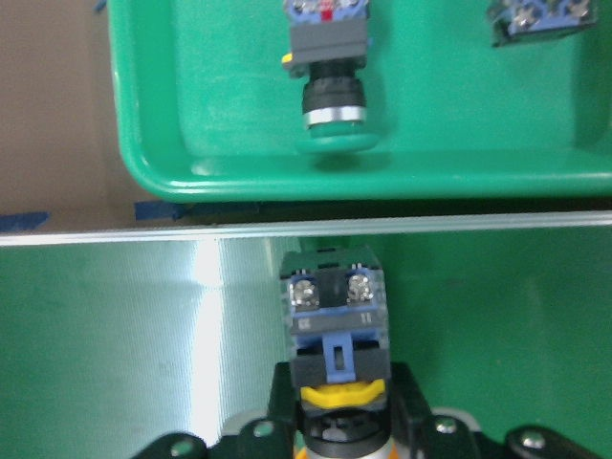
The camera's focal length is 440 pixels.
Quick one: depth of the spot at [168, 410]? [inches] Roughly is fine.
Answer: 7
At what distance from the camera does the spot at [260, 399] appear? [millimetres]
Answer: 176
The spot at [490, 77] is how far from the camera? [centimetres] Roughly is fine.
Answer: 21
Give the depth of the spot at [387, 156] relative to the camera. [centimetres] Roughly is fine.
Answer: 22
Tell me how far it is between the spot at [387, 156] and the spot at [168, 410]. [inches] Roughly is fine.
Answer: 6
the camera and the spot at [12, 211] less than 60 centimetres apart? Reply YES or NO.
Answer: YES
